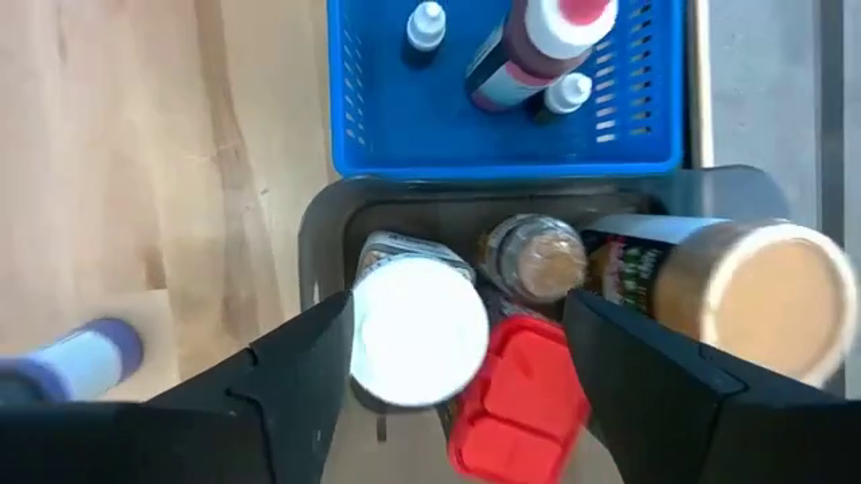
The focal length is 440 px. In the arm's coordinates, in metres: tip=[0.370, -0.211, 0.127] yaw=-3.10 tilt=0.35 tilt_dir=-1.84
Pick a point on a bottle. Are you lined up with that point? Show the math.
Bottle: at (425, 24)
Spot straight below the gripper: (455, 300)
Error right in the picture: about -0.002 m
Error up in the picture: about 0.109 m
Picture right, in the arm's axes = (cos(yaw), sin(yaw)) = (cos(-3.10), sin(-3.10)) = (-0.999, -0.042)
Picture up, in the arm's axes = (-sin(yaw), cos(yaw)) = (0.042, -0.999)
Move = error right * picture right + error up * picture up = -0.002 * (-0.999, -0.042) + 0.109 * (0.042, -0.999) = (0.007, -0.109) m
New position = tip + move = (0.370, -0.211) + (0.007, -0.109) = (0.377, -0.320) m
Distance to move = sqrt(0.007^2 + (-0.109)^2) = 0.109 m
Lined up (within 0.02 m)? 0.109 >= 0.02, so no
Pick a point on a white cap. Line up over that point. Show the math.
White cap: at (420, 331)
Spot straight below the gripper: (455, 300)
Error right in the picture: about -0.010 m
Error up in the picture: about -0.010 m
Picture right, in the arm's axes = (cos(yaw), sin(yaw)) = (cos(-3.10), sin(-3.10)) = (-0.999, -0.042)
Picture up, in the arm's axes = (-sin(yaw), cos(yaw)) = (0.042, -0.999)
Move = error right * picture right + error up * picture up = -0.010 * (-0.999, -0.042) + (-0.010) * (0.042, -0.999) = (0.010, 0.010) m
New position = tip + move = (0.370, -0.211) + (0.010, 0.010) = (0.380, -0.201) m
Distance to move = sqrt(0.010^2 + 0.010^2) = 0.014 m
Lined up before moving (within 0.02 m)? 0.014 < 0.02, so yes
